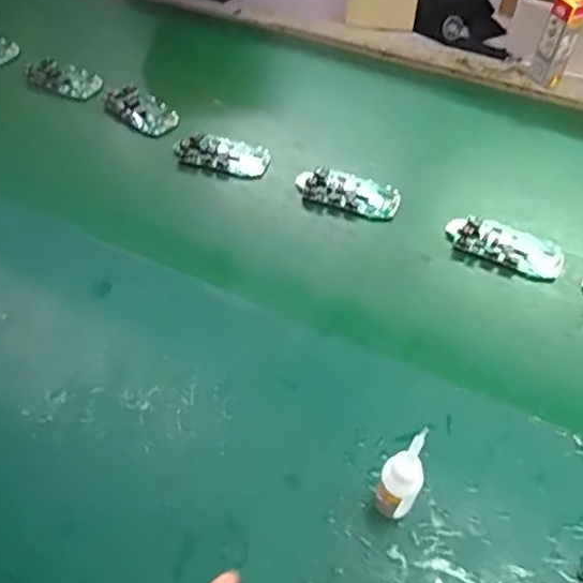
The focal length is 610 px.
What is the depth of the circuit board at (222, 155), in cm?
62.4
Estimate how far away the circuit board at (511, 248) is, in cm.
54.1
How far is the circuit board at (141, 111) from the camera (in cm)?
67.4
